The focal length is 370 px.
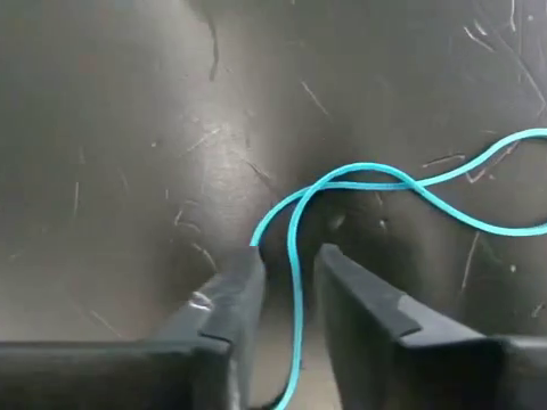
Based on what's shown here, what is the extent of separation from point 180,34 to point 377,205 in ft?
0.284

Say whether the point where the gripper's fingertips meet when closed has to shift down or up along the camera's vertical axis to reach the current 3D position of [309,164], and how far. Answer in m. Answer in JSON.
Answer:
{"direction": "up", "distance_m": 0.032}

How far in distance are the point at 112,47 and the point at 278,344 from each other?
0.385 ft

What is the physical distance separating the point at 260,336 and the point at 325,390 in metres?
0.029

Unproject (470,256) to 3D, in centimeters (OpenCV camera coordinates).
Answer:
(6.3, 1.7, 12.0)

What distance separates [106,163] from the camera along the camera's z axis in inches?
5.10

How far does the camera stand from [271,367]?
0.127 metres

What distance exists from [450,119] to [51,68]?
0.453ft

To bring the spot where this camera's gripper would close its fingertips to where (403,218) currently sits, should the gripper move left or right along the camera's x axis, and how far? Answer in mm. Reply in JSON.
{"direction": "right", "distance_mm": 36}

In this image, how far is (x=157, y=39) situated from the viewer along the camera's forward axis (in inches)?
4.85

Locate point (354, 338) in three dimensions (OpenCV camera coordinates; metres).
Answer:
(0.017, 0.027, 0.076)

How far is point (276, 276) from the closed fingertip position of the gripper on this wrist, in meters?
0.018

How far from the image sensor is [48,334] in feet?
0.443

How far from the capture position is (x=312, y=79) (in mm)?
122

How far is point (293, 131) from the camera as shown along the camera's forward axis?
0.124m

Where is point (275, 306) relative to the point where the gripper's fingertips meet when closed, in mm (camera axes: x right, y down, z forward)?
(-6, 16, 17)

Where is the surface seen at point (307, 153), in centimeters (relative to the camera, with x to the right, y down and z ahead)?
(1.1, -1.7, 12.3)

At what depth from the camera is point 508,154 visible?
4.65 inches

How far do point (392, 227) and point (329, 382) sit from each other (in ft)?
0.185

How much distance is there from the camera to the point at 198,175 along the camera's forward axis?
12.7 cm

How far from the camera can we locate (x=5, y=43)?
0.429 feet

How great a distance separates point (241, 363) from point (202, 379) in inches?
1.21
